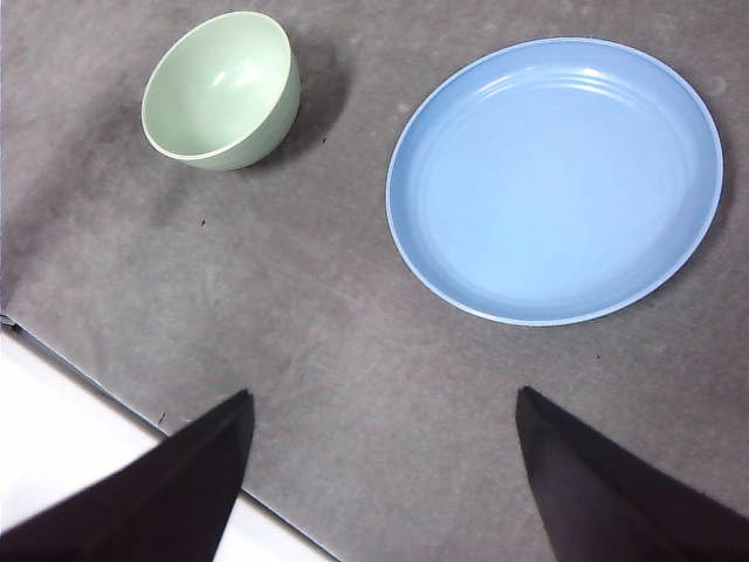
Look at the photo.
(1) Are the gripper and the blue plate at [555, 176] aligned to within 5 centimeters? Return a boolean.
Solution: false
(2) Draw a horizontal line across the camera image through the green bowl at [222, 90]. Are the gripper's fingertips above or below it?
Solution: below
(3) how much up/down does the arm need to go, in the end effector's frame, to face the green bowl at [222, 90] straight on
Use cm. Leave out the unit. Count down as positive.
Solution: -5.8
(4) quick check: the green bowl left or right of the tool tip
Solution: left
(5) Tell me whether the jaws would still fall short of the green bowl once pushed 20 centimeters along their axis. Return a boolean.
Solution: true
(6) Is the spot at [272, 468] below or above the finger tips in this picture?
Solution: below
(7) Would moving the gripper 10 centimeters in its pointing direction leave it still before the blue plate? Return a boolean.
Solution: true
